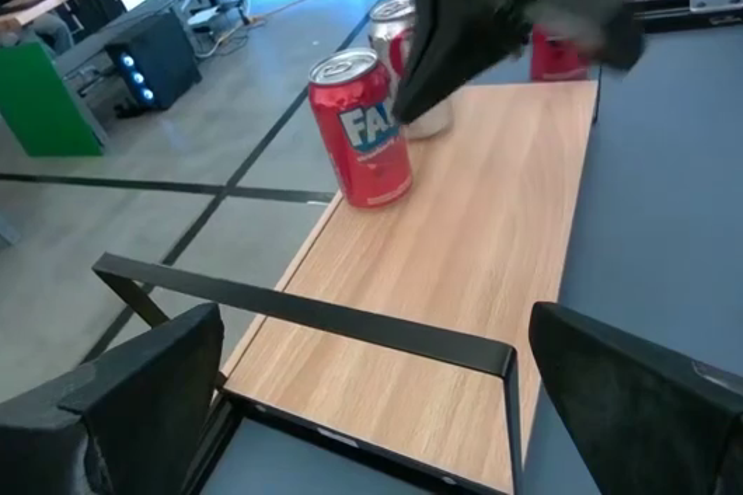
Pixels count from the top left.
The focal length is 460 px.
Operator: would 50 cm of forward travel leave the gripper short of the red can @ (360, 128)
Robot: no
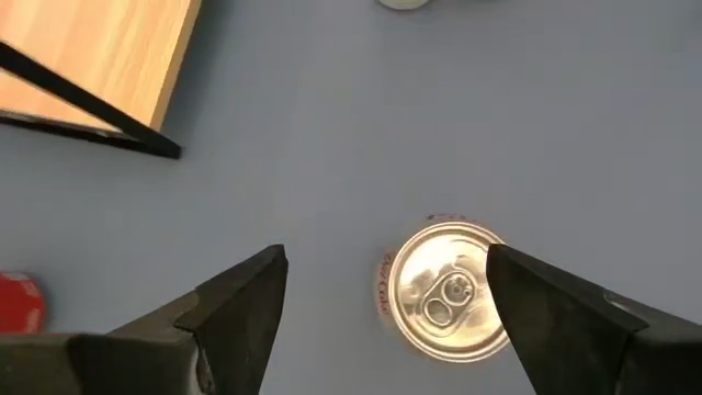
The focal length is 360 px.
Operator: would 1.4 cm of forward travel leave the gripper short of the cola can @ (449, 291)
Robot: yes
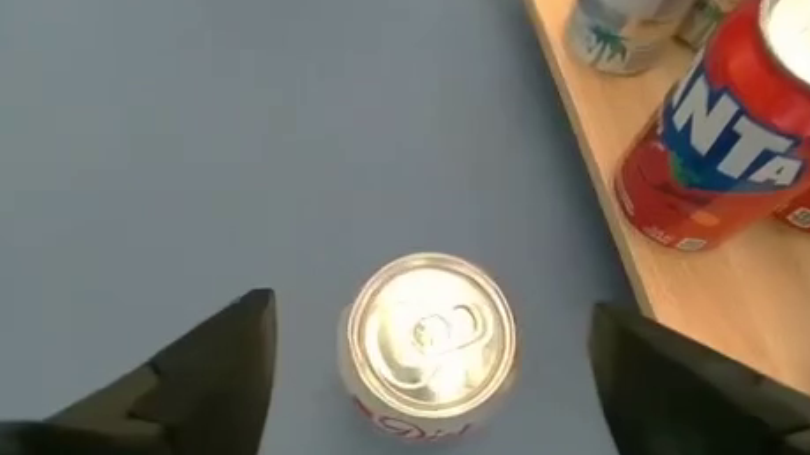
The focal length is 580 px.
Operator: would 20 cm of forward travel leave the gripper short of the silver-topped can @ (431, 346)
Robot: no
